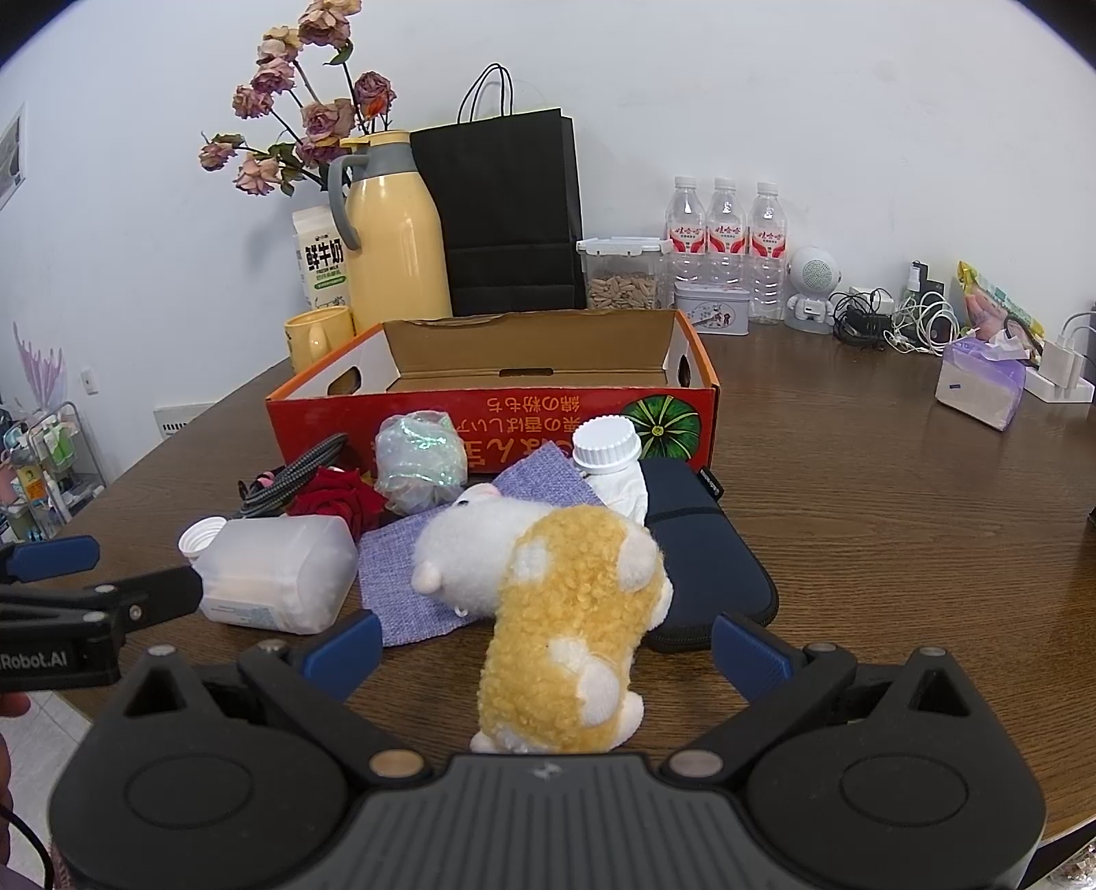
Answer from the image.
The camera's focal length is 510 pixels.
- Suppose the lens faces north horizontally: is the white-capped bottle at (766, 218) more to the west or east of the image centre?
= east
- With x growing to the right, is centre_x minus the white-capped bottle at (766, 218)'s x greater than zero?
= no
